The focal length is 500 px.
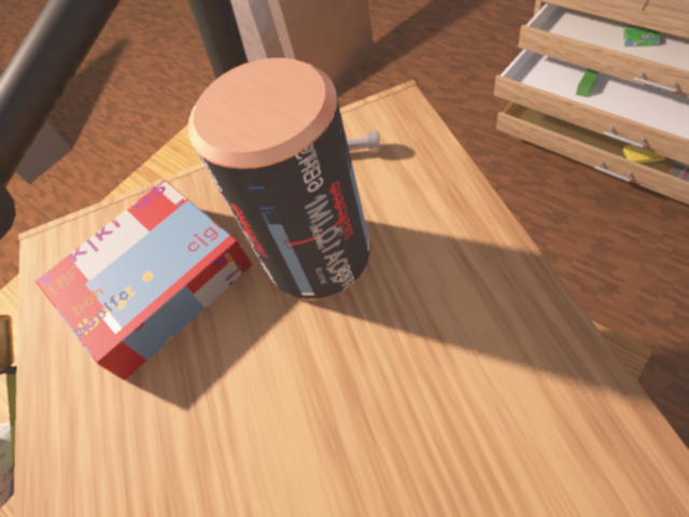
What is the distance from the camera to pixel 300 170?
8.12 inches

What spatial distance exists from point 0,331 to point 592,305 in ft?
4.735

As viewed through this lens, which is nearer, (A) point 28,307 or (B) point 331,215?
(B) point 331,215

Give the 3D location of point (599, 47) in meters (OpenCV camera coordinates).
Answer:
(0.710, -0.587, 1.396)

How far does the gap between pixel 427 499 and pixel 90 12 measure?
0.538 m

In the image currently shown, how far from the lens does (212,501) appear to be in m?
0.246

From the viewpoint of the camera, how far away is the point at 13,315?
3.408ft

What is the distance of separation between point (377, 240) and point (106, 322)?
0.164m

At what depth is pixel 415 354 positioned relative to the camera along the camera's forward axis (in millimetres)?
269

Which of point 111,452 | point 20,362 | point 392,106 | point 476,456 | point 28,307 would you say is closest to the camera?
point 476,456

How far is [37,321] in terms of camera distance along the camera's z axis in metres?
0.324

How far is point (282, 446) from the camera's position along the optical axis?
10.02 inches

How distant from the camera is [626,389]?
0.792 ft

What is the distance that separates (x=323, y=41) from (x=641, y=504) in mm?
2009

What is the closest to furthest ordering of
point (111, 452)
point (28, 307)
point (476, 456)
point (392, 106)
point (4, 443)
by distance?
1. point (476, 456)
2. point (111, 452)
3. point (28, 307)
4. point (392, 106)
5. point (4, 443)

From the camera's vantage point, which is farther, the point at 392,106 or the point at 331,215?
the point at 392,106

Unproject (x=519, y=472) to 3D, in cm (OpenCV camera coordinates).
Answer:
(8.0, 9.8, 23.0)

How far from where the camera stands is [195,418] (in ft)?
0.887

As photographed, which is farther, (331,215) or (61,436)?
(61,436)

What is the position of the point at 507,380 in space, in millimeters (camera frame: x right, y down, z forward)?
(82, 62, 253)

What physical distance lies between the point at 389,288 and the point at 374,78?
6.726 ft

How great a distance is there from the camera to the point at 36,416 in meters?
0.287

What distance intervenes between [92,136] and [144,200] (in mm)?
2282
